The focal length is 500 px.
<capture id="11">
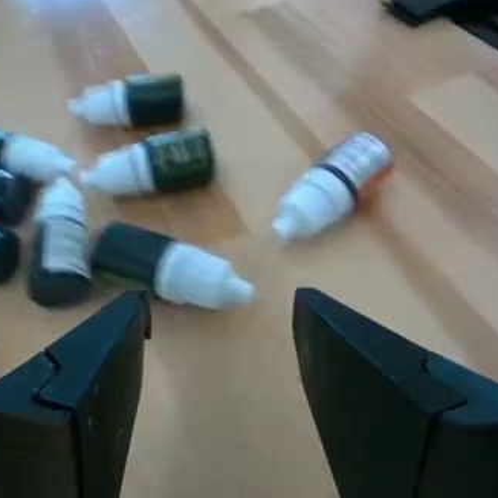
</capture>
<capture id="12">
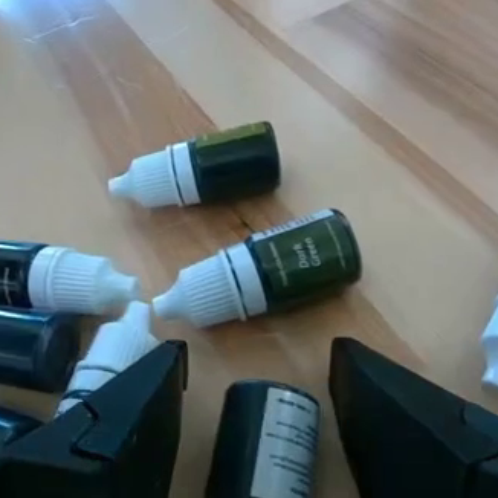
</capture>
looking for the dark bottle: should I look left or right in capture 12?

left

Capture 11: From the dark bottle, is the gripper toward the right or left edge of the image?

right

